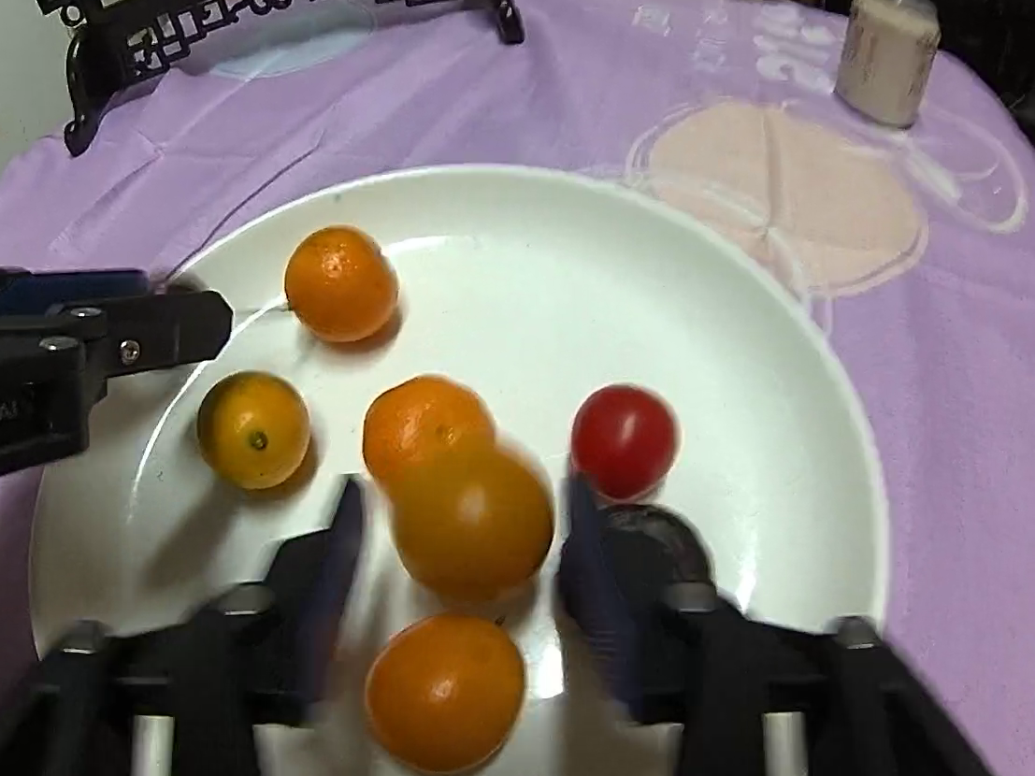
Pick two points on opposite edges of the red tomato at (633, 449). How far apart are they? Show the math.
Real span ≈ 2.9 cm
Edges: (581, 407), (665, 474)
Apparent span = sqrt((665 - 581)^2 + (474 - 407)^2) = 107 px
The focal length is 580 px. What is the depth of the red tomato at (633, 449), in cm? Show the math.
Depth = focal length * real span / apparent span = 580 * 2.9 / 107 = 15.7 cm
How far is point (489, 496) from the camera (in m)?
0.105
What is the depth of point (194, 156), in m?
0.333
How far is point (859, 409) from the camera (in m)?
0.140
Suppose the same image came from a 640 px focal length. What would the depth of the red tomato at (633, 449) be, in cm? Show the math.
Depth = focal length * real span / apparent span = 640 * 2.9 / 107 = 17.3 cm
